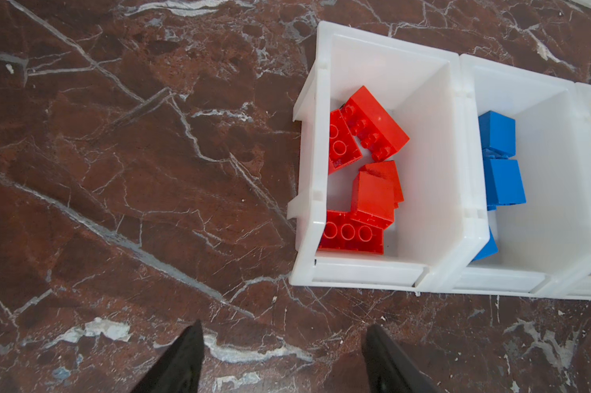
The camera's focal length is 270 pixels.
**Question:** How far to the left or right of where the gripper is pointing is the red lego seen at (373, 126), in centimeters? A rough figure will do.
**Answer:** 8 cm right

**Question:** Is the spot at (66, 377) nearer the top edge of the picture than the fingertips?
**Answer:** no

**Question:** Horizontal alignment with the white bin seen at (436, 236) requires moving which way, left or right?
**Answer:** right

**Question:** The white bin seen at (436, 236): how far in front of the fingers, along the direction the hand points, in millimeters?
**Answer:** 108 mm

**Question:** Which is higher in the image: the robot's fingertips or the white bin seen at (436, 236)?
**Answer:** the white bin seen at (436, 236)

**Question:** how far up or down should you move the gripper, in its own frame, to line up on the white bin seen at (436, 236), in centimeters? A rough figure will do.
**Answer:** 4 cm down

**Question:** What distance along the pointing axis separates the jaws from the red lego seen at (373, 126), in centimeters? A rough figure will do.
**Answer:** 18 cm

